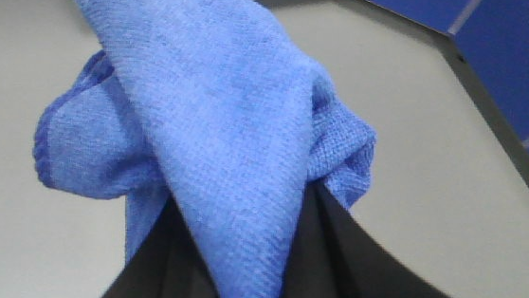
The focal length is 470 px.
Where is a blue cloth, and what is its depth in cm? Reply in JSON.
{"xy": [220, 120], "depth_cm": 10.2}
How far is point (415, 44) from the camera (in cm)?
157.9
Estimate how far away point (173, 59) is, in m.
0.109
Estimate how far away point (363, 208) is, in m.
1.222
